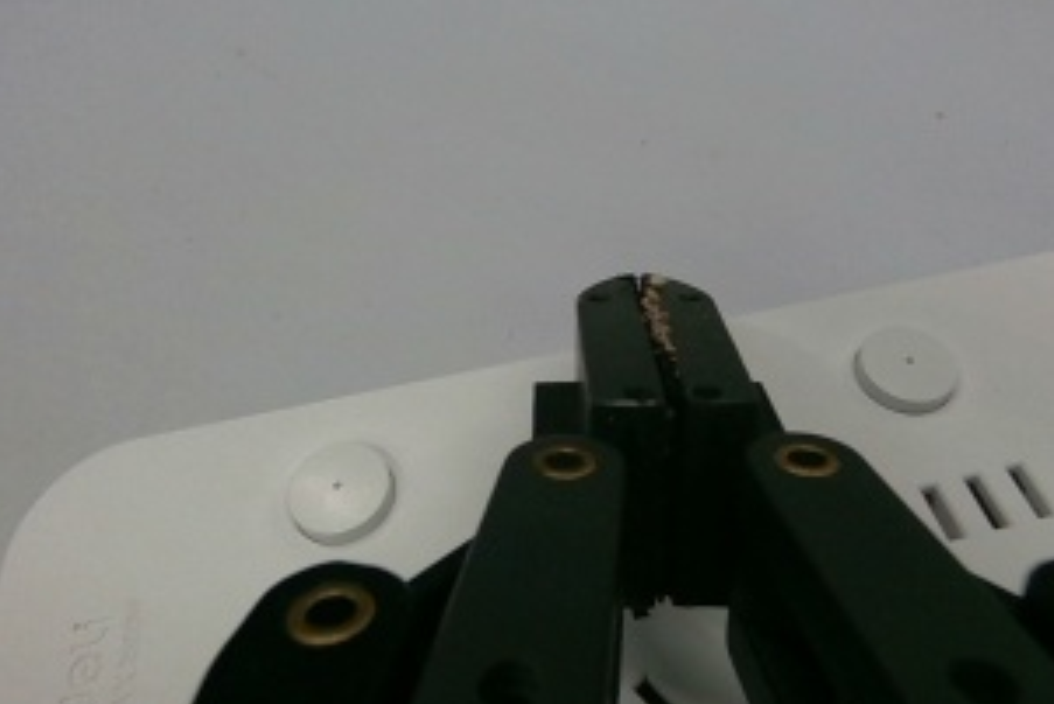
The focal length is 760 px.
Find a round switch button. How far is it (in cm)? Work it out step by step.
Location: (905, 366)
Edges: (856, 369), (957, 369)
Size in the image = 957 − 856 = 101 px
Actual size ≈ 1.5 cm
Distance = focal length × actual size ÷ size in the image = 760 × 1.5 ÷ 101 = 11.3 cm
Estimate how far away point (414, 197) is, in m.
0.20
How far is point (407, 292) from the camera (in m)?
0.17
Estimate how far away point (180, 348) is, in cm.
16.7
